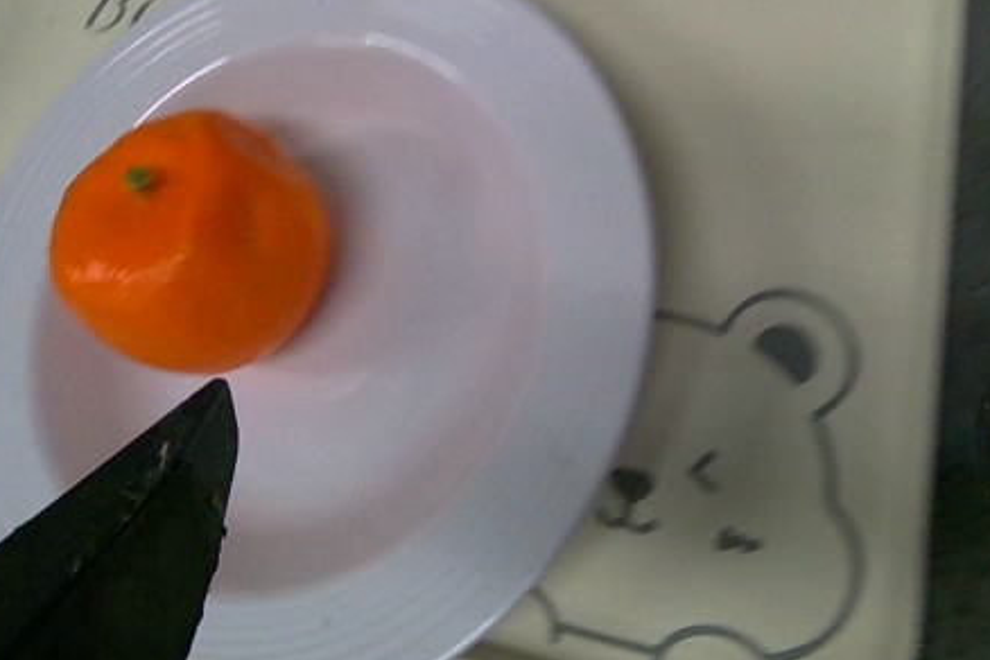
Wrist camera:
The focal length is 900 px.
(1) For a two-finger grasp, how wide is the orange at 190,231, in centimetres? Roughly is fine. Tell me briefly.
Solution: Somewhere near 7 centimetres.
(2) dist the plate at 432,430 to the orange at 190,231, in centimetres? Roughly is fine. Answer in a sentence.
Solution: It's about 9 centimetres.
